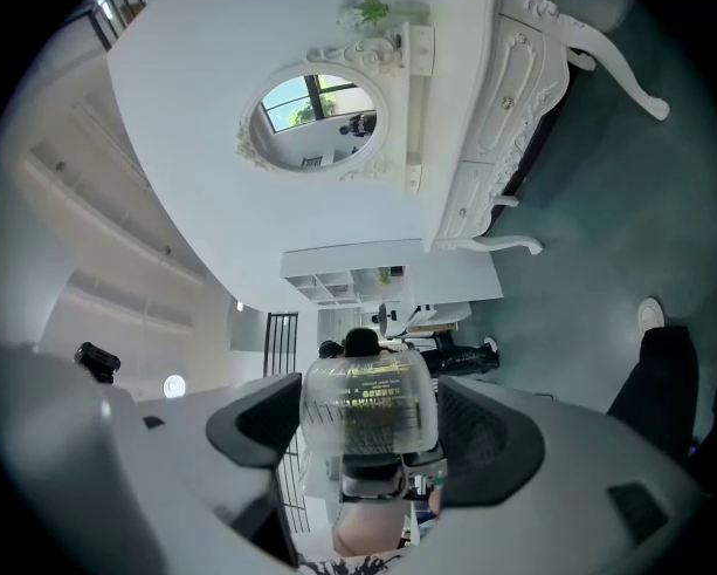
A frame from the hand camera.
The image puts the point at (381, 429) at a depth of 83 mm.
Going straight from the point at (337, 187) to the point at (328, 267) covers 696 mm.
Subtracting the depth of the point at (370, 417) from that of the point at (337, 187) gives 885 mm.
Looking through the camera, the point at (328, 267) is about 1508 mm away.
Comparing how far the point at (397, 148) and the point at (339, 171) are from the camera, the farther is the point at (339, 171).
The image puts the point at (422, 200) at a depth of 809 mm.
The point at (339, 171) lies at a distance from the point at (397, 148) of about 311 mm.
